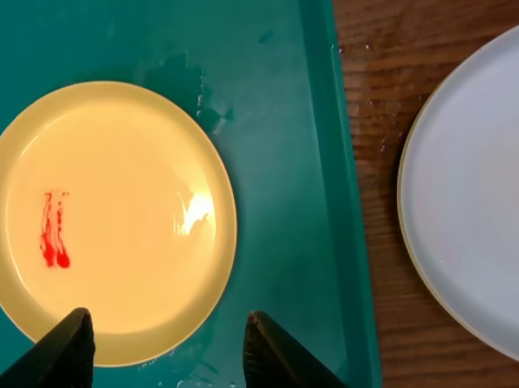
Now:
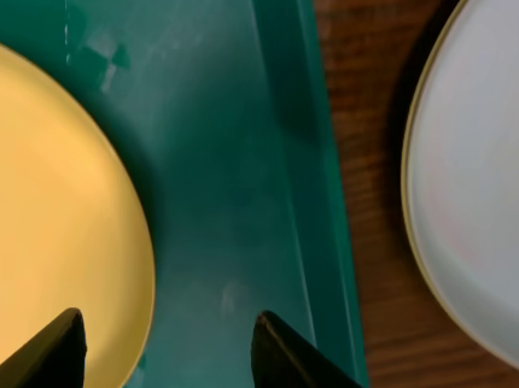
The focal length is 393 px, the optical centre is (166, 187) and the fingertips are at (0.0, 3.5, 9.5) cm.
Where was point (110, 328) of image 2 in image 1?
[191, 296]
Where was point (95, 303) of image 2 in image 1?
[186, 276]
